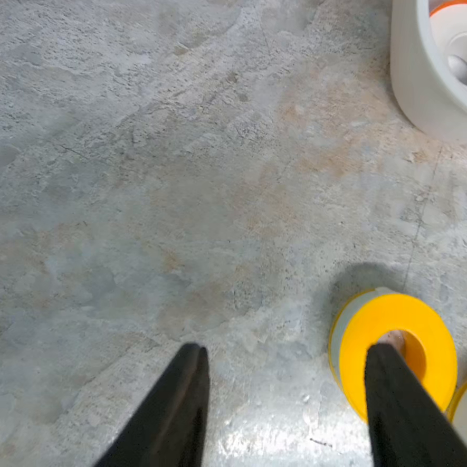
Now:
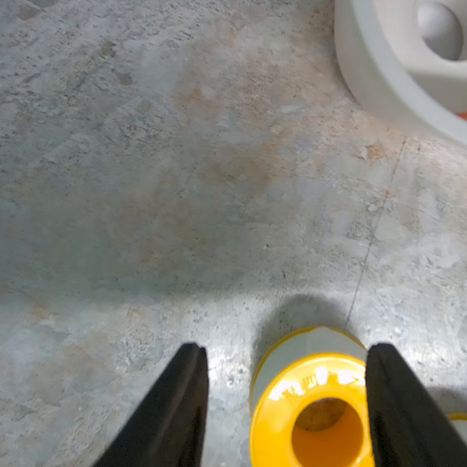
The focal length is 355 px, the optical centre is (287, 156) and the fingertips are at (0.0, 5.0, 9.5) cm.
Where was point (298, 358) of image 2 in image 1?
[367, 312]
